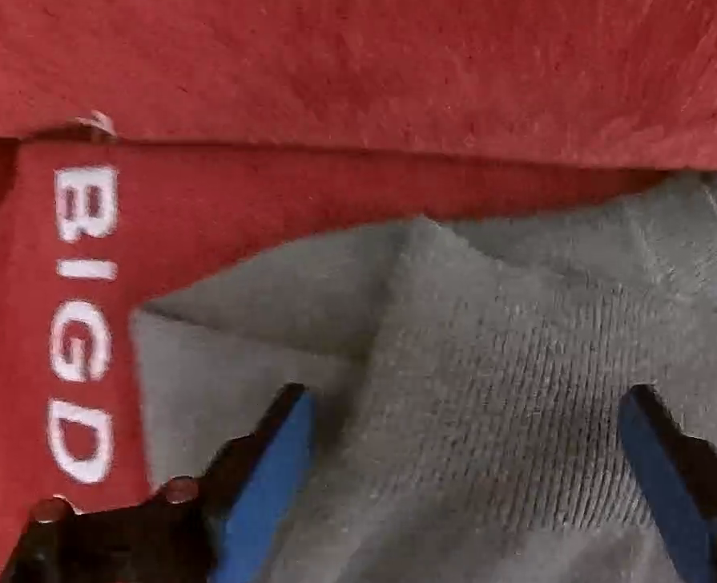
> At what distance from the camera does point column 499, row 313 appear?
13.4 centimetres.
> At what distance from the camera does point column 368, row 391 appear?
13.4 centimetres.
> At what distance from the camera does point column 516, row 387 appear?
12.7 centimetres.
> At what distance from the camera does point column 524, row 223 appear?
14.5 centimetres.
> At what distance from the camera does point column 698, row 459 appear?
7.6 centimetres.
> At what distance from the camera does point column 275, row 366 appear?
13.9 centimetres.
